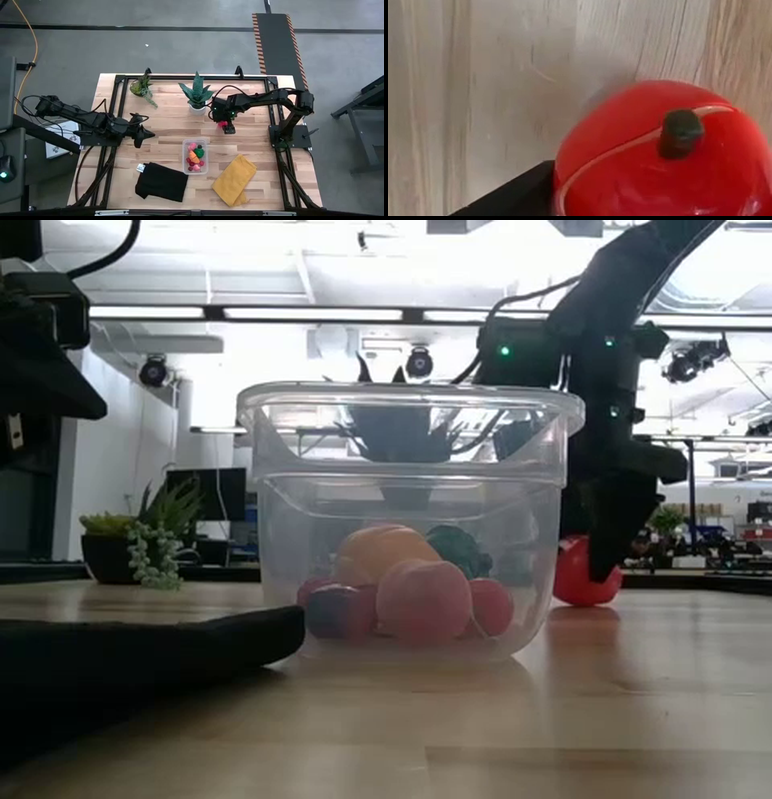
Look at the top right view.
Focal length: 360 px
Query: Hey, is the red toy apple at x=666, y=185 within 2 inches of your fingertips right now? Write 1 for yes and 0 for no.
Result: 1
